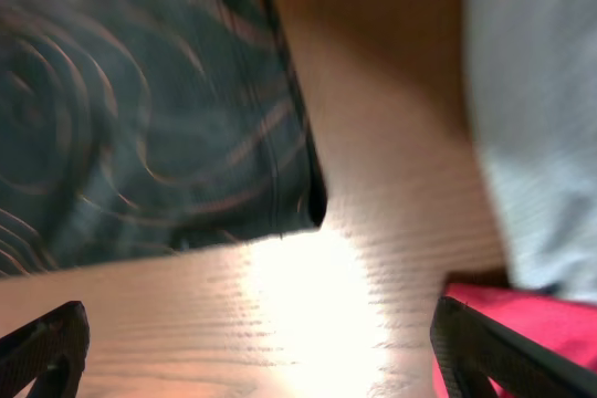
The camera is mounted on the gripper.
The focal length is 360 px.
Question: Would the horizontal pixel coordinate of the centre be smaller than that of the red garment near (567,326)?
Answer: Yes.

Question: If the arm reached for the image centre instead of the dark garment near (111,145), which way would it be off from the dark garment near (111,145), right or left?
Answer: Right.

